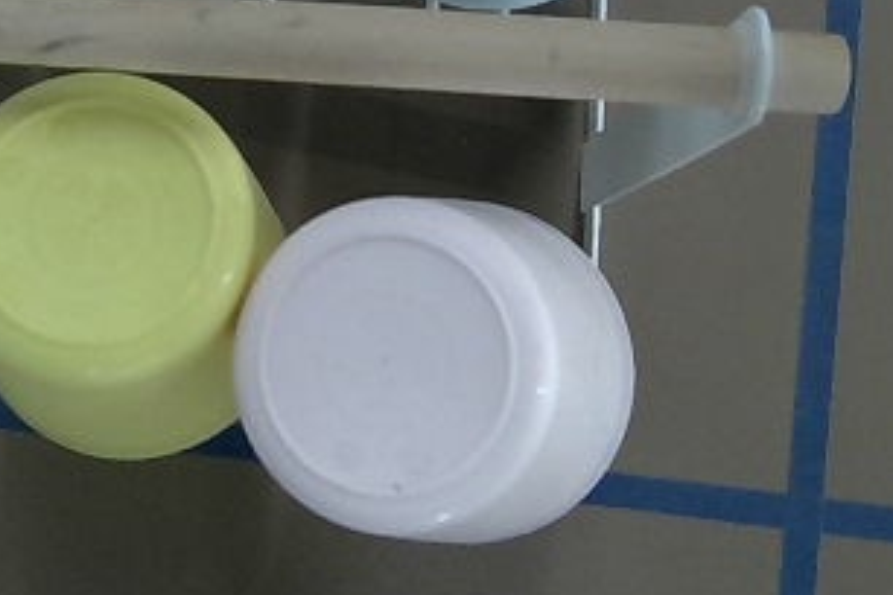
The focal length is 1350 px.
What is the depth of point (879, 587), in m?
0.373
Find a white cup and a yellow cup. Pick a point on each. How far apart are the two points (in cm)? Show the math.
White cup: at (433, 345), depth ≈ 22.6 cm
Yellow cup: at (109, 228), depth ≈ 23.4 cm
Offset across the image ≈ 5.9 cm
Depth offset = 23.4 − 22.6 = 0.8 cm
Straight-line distance = √(offset across the image² + depth offset²) = √(5.9² + 0.8²) = 6.0 cm
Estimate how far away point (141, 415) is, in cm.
25.5
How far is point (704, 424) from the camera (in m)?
0.380
